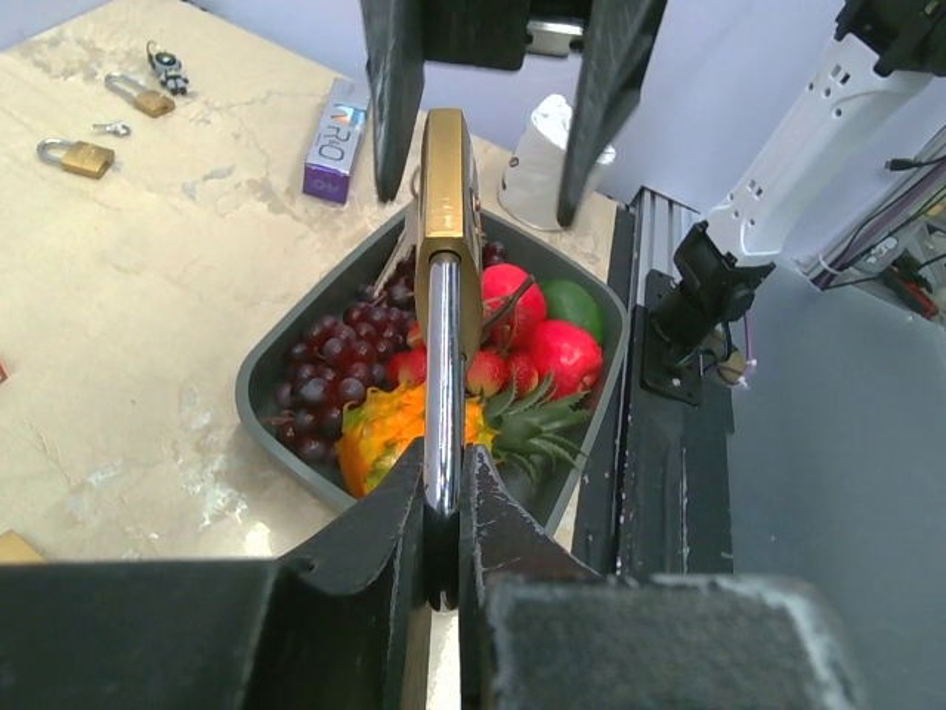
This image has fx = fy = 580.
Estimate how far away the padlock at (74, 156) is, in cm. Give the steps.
Physical size ~ 6.7 cm
Edge pixels: (37, 147), (110, 165)
Size in pixels = sqrt((110 - 37)**2 + (165 - 147)**2) = 75 px
Depth = focal length * physical size / size in pixels = 580 * 6.7 / 75 = 51.8 cm
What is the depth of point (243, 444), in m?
0.435
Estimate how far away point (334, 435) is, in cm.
41.2
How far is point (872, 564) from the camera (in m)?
0.566
